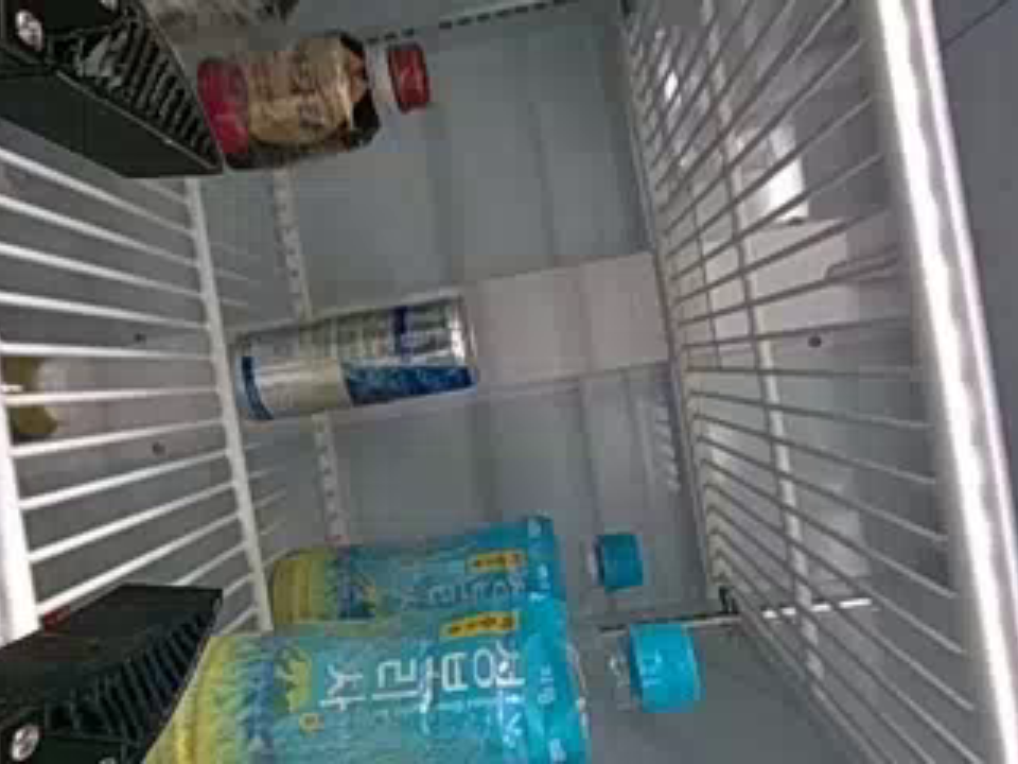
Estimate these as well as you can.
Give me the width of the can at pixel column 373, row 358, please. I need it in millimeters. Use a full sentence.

The span of the can at pixel column 373, row 358 from edge to edge is 49 mm.

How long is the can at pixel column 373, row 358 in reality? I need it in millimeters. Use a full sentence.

Physically, the can at pixel column 373, row 358 is about 128 mm in length.

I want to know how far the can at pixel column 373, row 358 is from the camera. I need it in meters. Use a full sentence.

The can at pixel column 373, row 358 is at a depth of 0.370 m.

